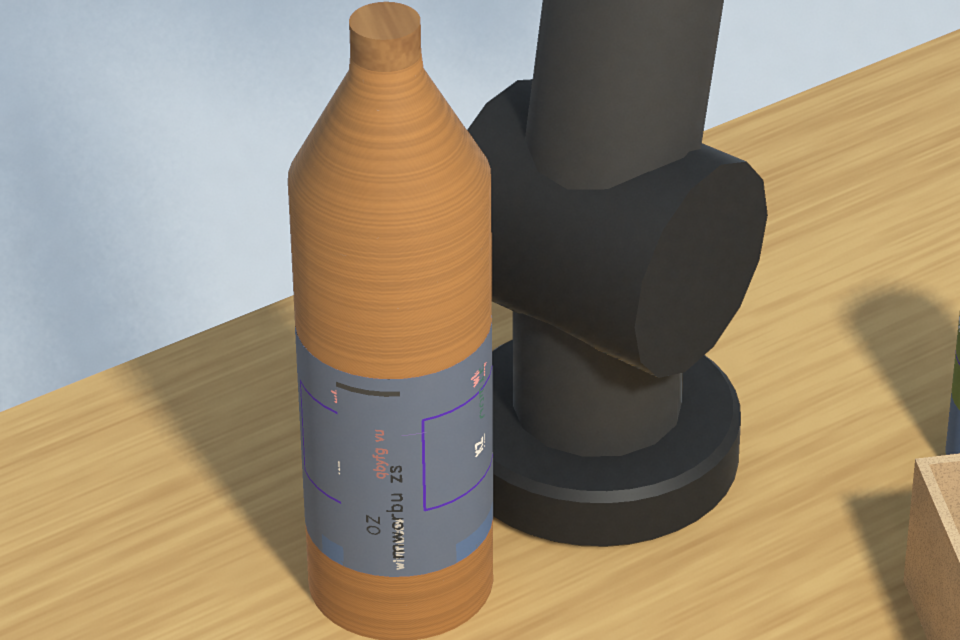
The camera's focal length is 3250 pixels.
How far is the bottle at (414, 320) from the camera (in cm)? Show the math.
Real span ≈ 8.6 cm
Opposite edges: (295, 321), (491, 320)
Apparent span = √((491 − 295)² + (321 − 320)²) = 196 px
Distance = focal length × real span ÷ apparent span = 3250 × 8.6 ÷ 196 = 142.6 cm
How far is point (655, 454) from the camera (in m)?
1.560
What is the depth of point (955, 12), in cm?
318.5
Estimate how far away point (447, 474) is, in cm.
145.6
